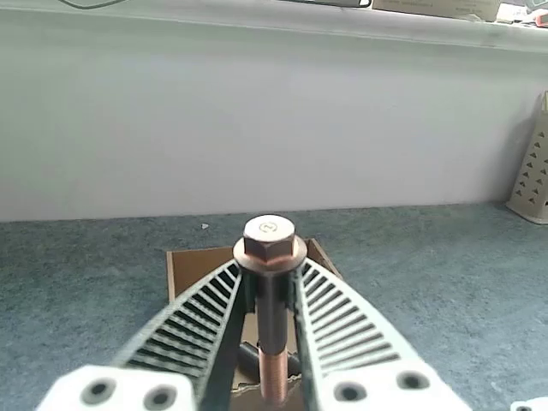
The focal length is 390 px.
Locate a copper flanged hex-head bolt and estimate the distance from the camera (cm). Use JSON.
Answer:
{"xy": [269, 243], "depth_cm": 11.8}

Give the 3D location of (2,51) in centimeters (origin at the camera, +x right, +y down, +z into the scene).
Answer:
(-27.7, -15.7, 39.3)

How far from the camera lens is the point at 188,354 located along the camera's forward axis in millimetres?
91

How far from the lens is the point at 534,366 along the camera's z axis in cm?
35.2

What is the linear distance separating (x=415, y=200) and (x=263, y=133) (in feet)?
0.925

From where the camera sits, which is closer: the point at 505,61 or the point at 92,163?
the point at 92,163

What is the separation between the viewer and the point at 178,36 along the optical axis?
0.425 meters

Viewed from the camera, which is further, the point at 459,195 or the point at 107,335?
the point at 459,195

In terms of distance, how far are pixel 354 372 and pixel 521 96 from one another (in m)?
0.640

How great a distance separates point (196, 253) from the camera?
374 millimetres

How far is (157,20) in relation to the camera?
39.3 cm

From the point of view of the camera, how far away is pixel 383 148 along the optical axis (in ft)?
1.833

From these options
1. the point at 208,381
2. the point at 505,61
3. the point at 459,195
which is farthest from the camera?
the point at 459,195

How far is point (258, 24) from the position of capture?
41.6cm

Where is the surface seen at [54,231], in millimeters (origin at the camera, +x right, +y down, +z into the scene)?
(-266, 32, 470)

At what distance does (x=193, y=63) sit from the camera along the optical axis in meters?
0.442

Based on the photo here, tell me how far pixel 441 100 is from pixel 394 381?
1.791ft

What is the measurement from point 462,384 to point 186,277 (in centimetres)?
26.5
